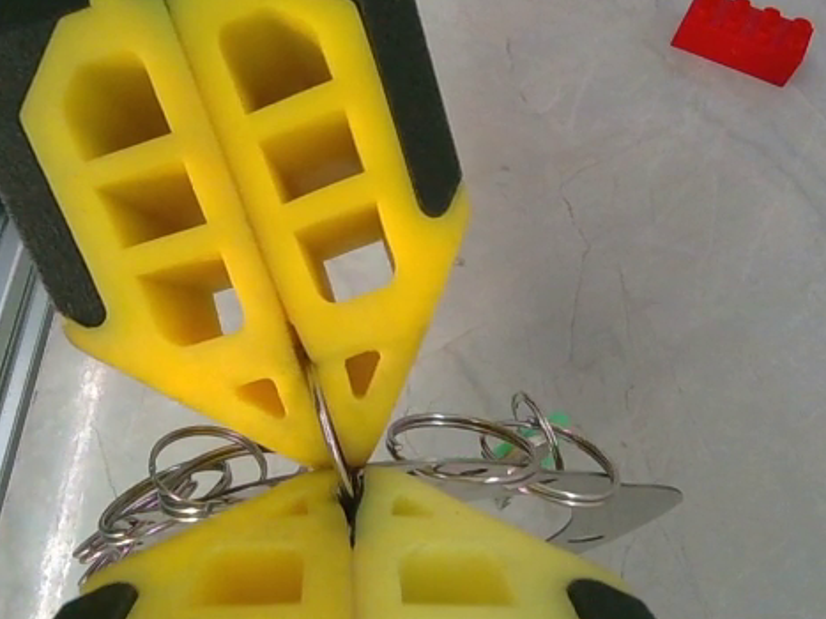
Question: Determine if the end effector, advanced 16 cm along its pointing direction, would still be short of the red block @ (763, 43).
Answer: Yes

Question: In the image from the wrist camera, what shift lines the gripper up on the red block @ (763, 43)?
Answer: Right 22.2 cm and up 0.8 cm

